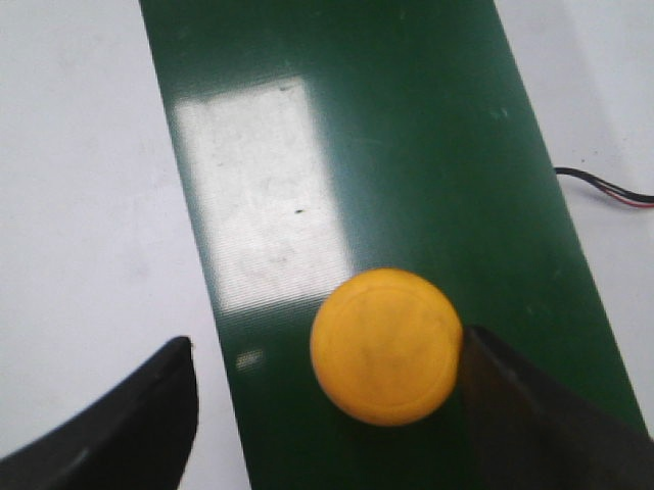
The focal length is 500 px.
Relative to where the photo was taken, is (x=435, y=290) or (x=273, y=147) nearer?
(x=435, y=290)

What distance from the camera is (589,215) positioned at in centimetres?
26.9

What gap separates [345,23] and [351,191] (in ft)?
0.241

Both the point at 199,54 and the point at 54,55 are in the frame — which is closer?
the point at 199,54

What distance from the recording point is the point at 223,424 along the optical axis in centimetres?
25.9

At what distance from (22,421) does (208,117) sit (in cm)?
18.7

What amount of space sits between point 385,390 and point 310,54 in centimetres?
15.0

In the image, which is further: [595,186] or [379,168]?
[595,186]

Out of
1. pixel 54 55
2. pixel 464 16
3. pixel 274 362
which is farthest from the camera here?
pixel 54 55

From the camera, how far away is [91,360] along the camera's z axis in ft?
0.870

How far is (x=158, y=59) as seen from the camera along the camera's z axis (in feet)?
0.710

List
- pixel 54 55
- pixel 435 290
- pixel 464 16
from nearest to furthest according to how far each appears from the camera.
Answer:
pixel 435 290, pixel 464 16, pixel 54 55

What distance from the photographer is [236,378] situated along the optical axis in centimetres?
19.4

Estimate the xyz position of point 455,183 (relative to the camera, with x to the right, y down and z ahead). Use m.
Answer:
(0.053, -0.020, 0.204)

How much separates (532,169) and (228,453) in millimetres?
198

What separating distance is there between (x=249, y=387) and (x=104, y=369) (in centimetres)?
11.2

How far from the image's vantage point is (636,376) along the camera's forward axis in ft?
0.836

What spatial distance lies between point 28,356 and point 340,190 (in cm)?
19.1

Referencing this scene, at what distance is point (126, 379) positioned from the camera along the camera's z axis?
9.5 centimetres

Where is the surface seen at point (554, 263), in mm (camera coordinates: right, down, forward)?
(90, 12, 198)

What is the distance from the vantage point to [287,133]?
210 millimetres

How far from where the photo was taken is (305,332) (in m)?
0.196

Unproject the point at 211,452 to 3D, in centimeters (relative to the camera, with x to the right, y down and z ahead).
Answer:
(-5.7, 11.1, 25.7)
